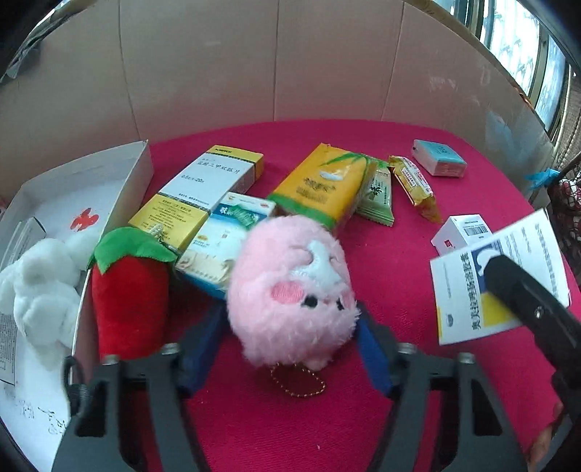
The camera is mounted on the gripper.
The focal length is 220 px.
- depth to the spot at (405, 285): 14.0 centimetres
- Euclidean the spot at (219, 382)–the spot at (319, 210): 11.7 centimetres
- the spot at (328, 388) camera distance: 10.0 centimetres
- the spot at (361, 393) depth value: 9.8 centimetres
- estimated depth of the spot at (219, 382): 9.9 centimetres
